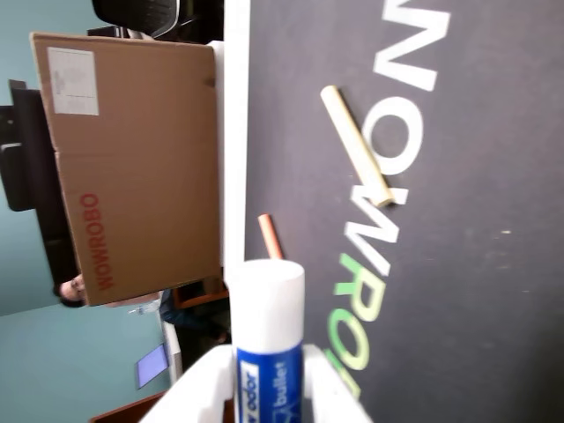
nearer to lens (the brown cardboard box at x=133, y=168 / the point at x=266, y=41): The point at x=266, y=41
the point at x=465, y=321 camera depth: 13.2 cm
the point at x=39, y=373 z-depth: 192.1 cm
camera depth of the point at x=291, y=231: 26.5 cm
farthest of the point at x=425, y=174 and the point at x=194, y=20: The point at x=194, y=20
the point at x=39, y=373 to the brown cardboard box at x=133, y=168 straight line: 223.7 cm
